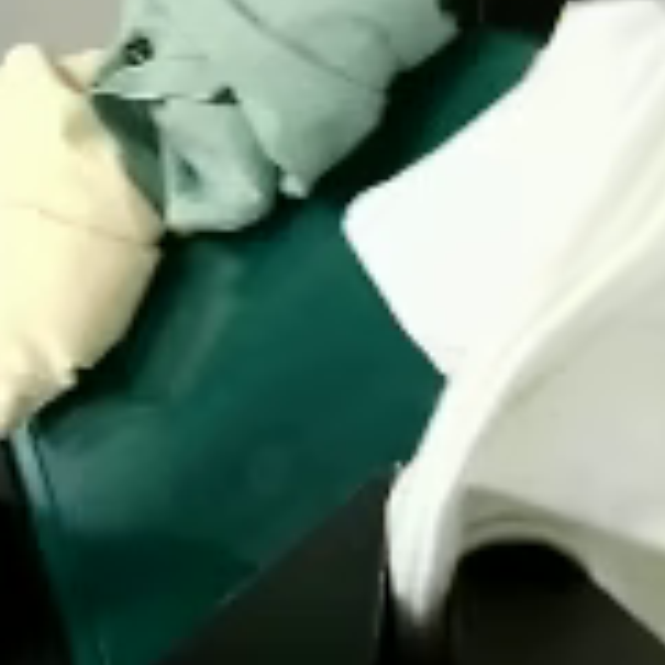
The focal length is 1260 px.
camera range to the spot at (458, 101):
21.3 in
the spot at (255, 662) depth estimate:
4.4 in
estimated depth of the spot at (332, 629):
4.7 in
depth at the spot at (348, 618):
4.8 in
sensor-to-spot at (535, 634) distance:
4.6 in
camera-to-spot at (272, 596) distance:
5.0 in
